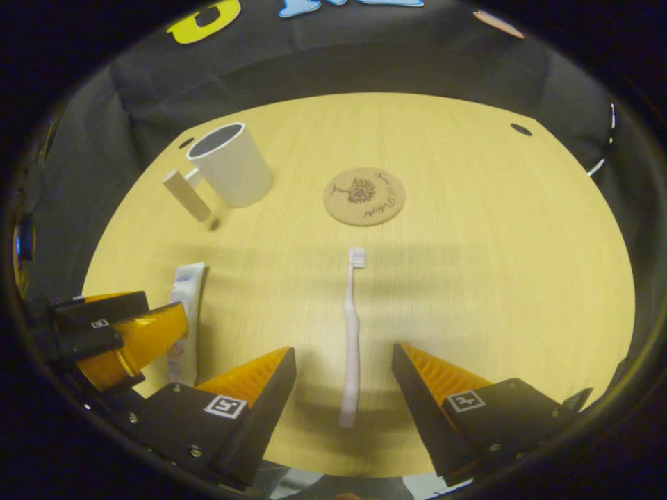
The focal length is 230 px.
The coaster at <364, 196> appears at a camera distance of 23.4 centimeters.
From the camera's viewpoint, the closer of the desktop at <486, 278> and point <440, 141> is the desktop at <486, 278>.
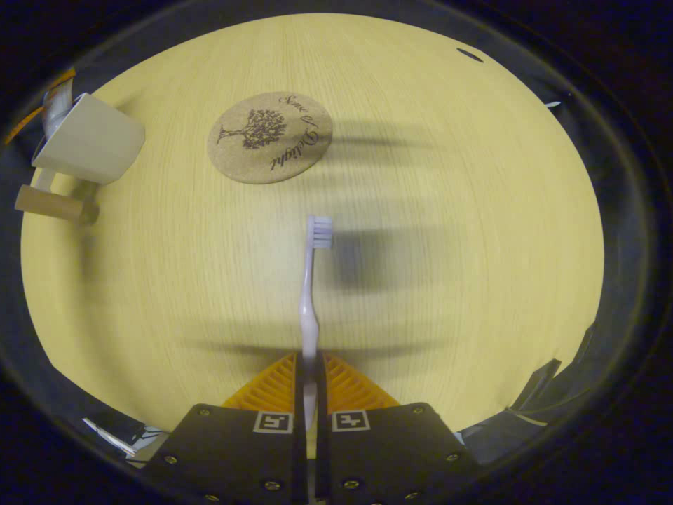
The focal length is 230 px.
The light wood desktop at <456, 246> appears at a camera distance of 14.4 centimeters.
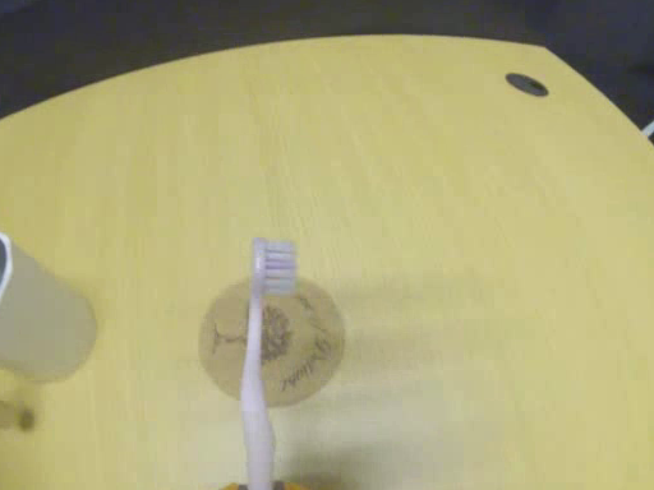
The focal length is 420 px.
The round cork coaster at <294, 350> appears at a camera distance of 22.2 centimeters.
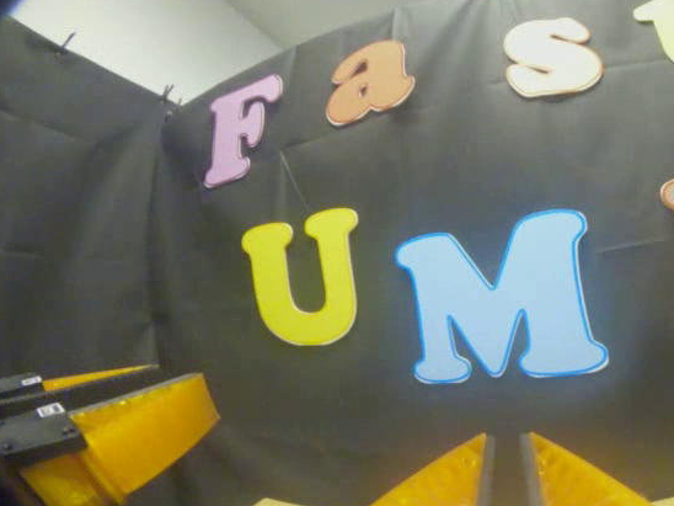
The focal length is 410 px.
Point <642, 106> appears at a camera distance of 51.8 centimeters.
